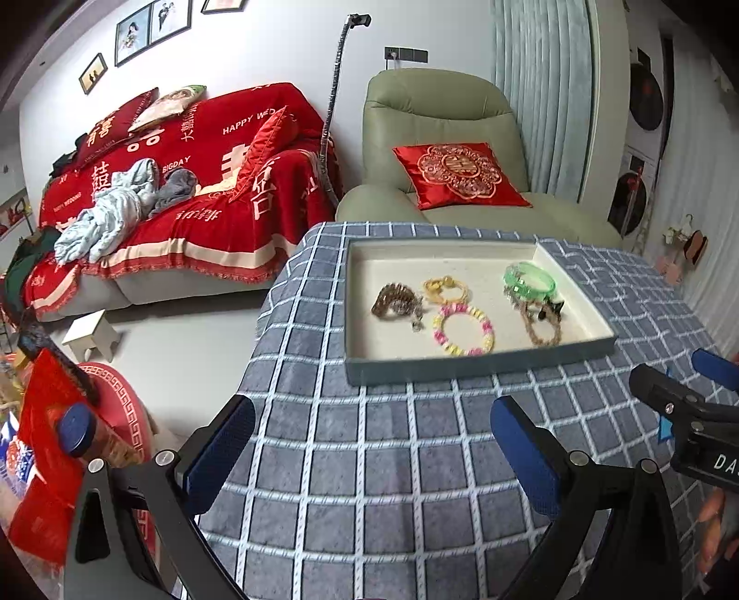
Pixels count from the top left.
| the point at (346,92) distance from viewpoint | 1.228m. |
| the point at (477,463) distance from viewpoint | 0.177m. |
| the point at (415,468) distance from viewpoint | 0.179m. |
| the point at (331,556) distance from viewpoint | 0.131m. |
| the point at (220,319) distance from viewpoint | 1.122m. |
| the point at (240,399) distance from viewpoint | 0.096m. |
